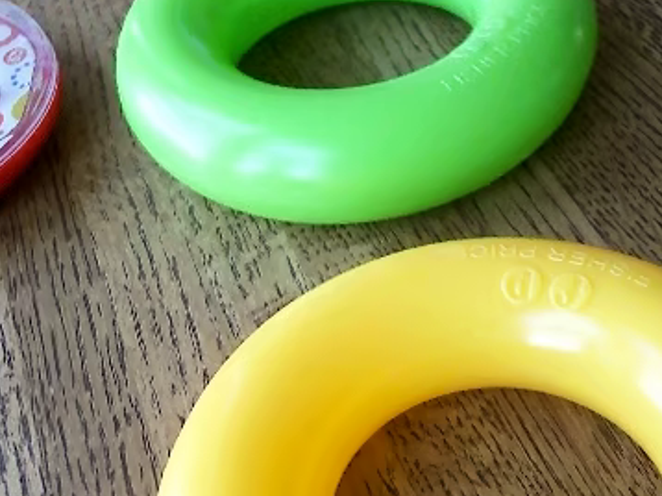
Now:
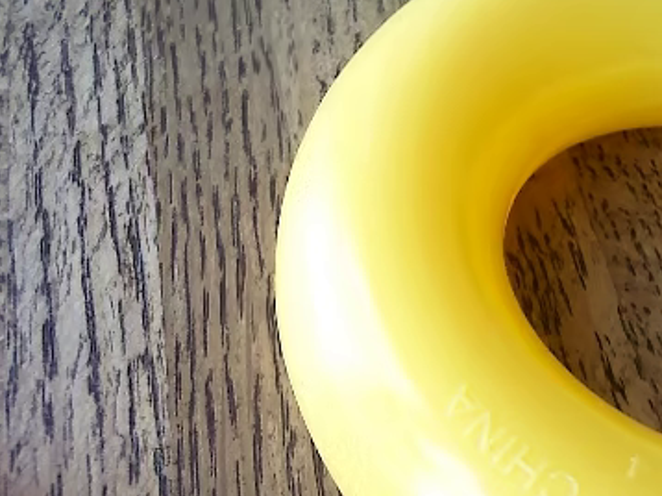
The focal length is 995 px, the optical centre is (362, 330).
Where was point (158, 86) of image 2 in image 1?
[51, 457]
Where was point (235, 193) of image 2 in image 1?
out of view
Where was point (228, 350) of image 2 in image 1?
out of view
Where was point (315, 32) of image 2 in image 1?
[171, 377]
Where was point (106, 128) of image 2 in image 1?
out of view
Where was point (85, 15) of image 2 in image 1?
out of view
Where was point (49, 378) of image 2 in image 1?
out of view
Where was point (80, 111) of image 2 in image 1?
out of view
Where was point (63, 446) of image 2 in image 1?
out of view
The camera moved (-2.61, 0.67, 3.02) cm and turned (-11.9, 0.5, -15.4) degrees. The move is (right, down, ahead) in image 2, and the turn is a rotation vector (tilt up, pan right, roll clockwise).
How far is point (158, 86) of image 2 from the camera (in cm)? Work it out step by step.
In image 1: (51, 457)
Lens distortion: small
With the camera's turn undone = (51, 457) rotated by (11.9, -0.5, 15.4) degrees = (45, 163)
Parallax in x = 45 - 158 = -113 px
Pixels from centre = 45 - 362 = -317 px
Depth = (focal length × move right - pixels from centre × move ahead) / parallax = (995 × (-2.61) - (-317) × 3.02) / (-113) = (-2596.95 - (-957.34)) / (-113) = -1639.61 / (-113) = 14.5 cm
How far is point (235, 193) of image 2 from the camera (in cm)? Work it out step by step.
In image 1: out of view, so can't triangulate
Depth by eye ≈ 13.3 cm
